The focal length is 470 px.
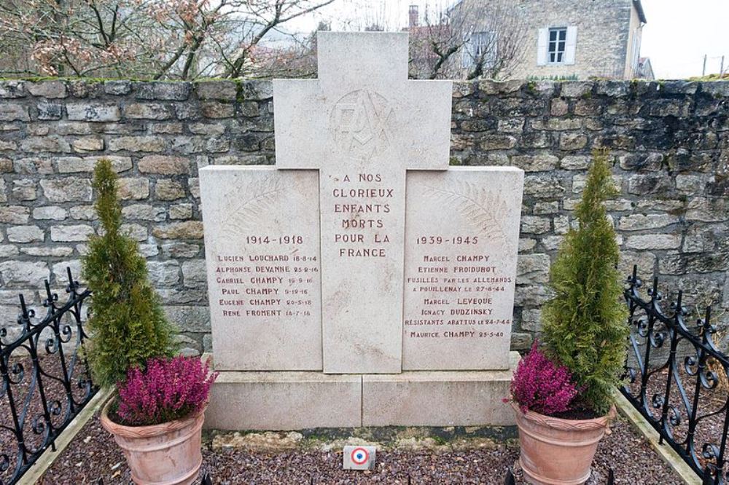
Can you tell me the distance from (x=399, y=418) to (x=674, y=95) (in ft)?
12.6

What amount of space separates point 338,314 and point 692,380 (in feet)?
11.9

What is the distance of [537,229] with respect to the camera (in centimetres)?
471

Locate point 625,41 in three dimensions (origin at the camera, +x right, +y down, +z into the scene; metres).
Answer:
(10.14, -7.79, 18.19)

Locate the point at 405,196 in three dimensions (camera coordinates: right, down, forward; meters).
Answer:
(0.29, -0.32, 3.32)

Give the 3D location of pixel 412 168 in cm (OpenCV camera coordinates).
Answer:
(33, -51, 325)

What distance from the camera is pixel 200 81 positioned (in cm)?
429

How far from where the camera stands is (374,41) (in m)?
3.07

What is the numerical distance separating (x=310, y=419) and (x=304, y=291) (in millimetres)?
979

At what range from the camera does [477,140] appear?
14.8 ft

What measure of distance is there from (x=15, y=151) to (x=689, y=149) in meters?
6.38

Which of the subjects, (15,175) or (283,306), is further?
(15,175)

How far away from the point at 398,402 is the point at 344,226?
4.56 feet

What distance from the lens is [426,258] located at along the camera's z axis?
3.44 metres

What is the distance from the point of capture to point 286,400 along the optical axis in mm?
3496

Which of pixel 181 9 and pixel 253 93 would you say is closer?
pixel 253 93

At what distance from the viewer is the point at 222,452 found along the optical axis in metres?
3.35

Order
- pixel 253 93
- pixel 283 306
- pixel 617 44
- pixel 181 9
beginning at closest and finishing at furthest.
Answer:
pixel 283 306 → pixel 253 93 → pixel 181 9 → pixel 617 44

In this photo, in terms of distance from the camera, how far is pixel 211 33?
6285mm

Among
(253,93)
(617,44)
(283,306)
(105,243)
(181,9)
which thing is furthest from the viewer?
(617,44)

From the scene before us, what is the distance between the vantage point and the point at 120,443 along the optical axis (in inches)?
110

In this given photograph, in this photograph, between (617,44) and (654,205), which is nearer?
(654,205)

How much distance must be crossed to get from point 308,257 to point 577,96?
9.75ft
